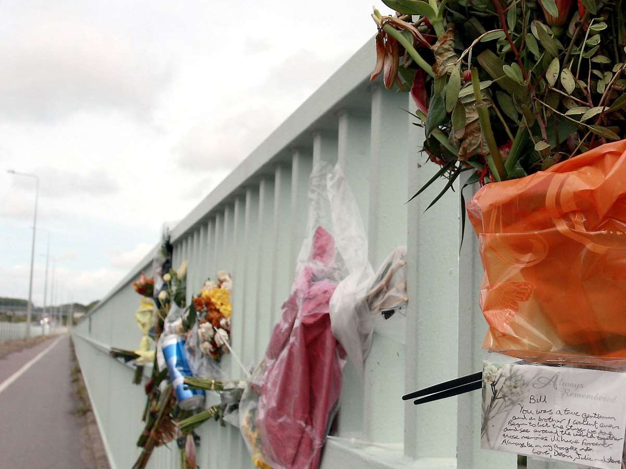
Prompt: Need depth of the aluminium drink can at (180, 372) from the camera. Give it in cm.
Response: 192 cm.

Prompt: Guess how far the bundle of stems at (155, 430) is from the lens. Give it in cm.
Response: 211 cm.

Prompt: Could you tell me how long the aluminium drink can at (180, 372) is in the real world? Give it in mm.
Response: 143 mm.

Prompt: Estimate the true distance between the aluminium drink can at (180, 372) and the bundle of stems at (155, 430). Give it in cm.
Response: 25 cm.

